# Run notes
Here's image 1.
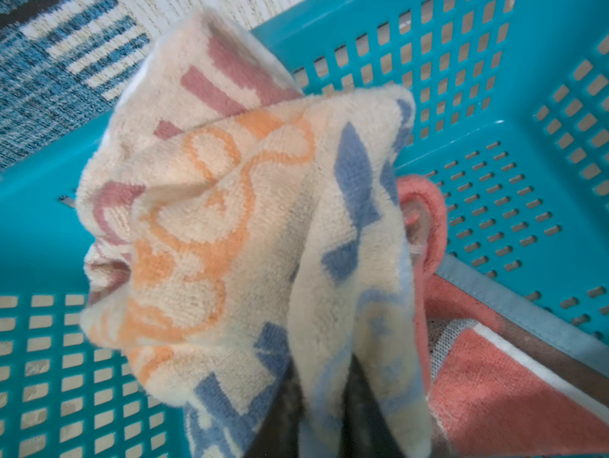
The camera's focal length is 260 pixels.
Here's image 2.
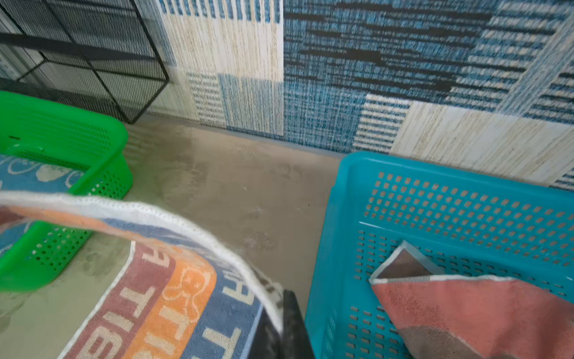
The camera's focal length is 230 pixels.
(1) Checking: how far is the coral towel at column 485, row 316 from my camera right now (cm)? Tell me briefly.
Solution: 23.7 cm from the camera.
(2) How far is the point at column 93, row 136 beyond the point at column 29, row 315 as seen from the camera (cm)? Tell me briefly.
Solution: Roughly 9.6 cm farther from the camera.
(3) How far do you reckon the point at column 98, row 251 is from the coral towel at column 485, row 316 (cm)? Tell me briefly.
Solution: Straight line: 48.6 cm.
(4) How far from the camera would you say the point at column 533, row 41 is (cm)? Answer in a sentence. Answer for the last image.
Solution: I'd say 27.6 cm.
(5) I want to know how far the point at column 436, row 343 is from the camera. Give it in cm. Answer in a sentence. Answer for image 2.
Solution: The point at column 436, row 343 sits about 22.5 cm away.
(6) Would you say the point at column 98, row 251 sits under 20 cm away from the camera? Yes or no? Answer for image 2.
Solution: no
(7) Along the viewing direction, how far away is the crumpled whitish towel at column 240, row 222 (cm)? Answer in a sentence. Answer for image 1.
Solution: I'd say 8.6 cm.
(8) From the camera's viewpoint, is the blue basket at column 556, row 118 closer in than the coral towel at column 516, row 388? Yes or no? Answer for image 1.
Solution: no
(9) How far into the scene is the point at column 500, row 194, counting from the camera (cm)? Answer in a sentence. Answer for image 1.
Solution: Its depth is about 15.6 cm.
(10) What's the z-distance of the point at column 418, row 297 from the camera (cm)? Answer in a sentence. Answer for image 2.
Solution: The point at column 418, row 297 sits about 25.4 cm away.
